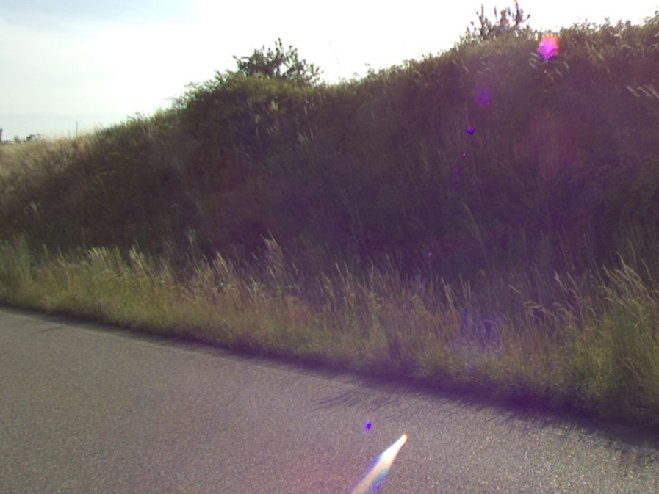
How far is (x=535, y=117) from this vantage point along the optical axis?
547 inches

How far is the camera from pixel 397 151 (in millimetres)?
16746

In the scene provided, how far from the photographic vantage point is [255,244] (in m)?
15.8

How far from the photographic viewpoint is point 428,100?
16.9m

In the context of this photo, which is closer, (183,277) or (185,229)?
(183,277)

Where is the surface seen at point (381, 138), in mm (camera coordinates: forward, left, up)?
(17076, -1247, 2467)

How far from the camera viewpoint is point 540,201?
1214cm

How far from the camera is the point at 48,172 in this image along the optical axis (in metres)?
33.5

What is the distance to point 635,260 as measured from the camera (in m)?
9.39

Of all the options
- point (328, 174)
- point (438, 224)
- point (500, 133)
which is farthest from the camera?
point (328, 174)

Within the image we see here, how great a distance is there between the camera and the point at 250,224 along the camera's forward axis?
17000mm

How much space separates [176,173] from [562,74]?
42.1ft

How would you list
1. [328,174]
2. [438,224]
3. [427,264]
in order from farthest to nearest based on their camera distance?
1. [328,174]
2. [438,224]
3. [427,264]

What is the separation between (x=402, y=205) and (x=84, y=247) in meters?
11.4

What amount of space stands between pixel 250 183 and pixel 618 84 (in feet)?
34.3

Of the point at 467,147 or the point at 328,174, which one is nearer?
the point at 467,147

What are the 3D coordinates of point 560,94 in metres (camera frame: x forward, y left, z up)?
(13.49, -4.44, 2.84)

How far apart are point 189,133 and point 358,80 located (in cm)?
573

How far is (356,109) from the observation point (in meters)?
19.9

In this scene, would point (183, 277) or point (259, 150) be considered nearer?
point (183, 277)

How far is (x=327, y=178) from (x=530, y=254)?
24.6ft

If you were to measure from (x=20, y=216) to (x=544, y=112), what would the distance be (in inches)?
868

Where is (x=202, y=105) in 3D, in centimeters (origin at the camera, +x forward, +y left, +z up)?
(2606, 430, 478)
